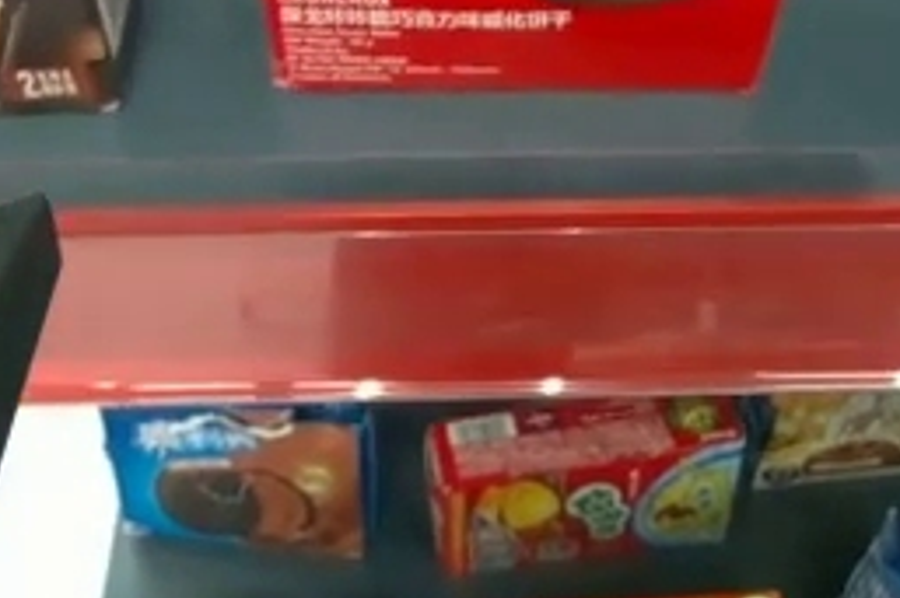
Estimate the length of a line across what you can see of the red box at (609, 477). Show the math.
True span ≈ 14.2 cm
Edges: (433, 498), (739, 462)
Apparent span = √((739 - 433)² + (498 - 462)²) = 308 px
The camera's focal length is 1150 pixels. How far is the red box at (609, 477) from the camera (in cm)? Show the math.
Depth = focal length × true span / apparent span = 1150 × 14.2 / 308 = 53.0 cm
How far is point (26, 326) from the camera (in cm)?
12.0
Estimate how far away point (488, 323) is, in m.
0.210
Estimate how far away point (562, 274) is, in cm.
20.6
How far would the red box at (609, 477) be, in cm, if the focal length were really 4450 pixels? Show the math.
Depth = focal length × true span / apparent span = 4450 × 14.2 / 308 = 205.2 cm
